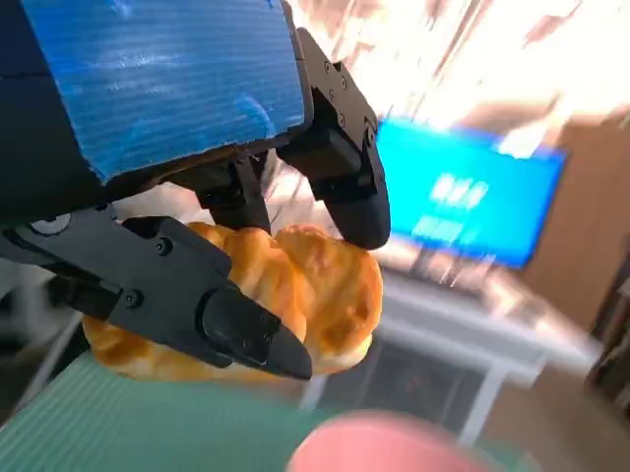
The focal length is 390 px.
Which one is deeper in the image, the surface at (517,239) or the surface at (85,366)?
The surface at (517,239).
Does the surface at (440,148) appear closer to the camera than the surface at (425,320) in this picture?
No.
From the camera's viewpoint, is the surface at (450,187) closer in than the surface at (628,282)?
Yes.
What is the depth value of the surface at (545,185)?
1.24 m.
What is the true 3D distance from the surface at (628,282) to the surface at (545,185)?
2.00 m.
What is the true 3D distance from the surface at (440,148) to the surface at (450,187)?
0.13 m.
